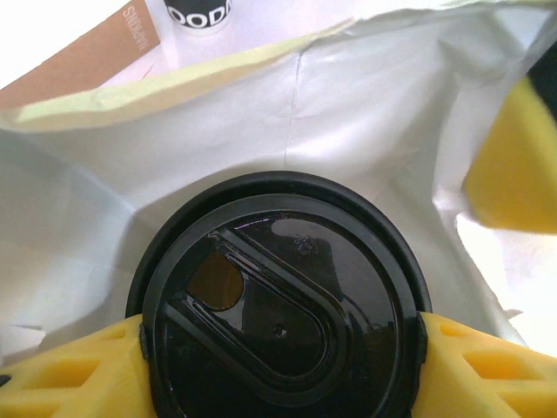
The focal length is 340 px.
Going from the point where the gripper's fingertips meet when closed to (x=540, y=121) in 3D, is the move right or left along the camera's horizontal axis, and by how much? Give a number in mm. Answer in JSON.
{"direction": "right", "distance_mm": 51}

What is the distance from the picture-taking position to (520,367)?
0.07 meters

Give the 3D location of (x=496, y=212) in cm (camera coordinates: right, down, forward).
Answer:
(5.7, 0.1, 8.8)

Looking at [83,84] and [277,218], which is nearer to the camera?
[277,218]

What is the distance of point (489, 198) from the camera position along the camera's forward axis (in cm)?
9.0

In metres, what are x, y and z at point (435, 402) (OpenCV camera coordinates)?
(0.036, 0.044, 0.077)

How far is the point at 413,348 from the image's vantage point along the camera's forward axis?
8.9cm

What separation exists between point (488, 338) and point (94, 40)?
343 millimetres

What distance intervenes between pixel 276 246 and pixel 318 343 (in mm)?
19

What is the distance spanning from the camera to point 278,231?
0.214ft

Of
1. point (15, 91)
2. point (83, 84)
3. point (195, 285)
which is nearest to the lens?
point (195, 285)

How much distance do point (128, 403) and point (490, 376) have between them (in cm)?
7.3

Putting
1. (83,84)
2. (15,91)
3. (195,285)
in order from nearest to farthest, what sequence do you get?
(195,285)
(15,91)
(83,84)

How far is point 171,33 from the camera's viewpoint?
1.138 feet

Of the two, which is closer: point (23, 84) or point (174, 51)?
point (23, 84)

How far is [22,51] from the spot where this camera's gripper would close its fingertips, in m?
0.33

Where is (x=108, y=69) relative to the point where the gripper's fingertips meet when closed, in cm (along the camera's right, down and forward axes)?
(-16.2, -16.6, 22.6)

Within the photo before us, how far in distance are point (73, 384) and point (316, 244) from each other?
5.9 cm

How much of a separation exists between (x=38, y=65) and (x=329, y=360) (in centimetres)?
32.3

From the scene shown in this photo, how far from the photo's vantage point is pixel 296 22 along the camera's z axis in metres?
0.36

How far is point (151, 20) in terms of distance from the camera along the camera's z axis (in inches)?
12.53

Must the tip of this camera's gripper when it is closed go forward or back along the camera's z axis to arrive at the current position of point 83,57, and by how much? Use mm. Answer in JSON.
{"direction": "forward", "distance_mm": 199}

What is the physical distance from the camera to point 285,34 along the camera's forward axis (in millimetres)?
356

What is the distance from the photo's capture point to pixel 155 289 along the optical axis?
0.203 ft

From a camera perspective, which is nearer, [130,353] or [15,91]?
[130,353]

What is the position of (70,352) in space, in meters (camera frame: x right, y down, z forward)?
(-0.045, 0.031, 0.073)
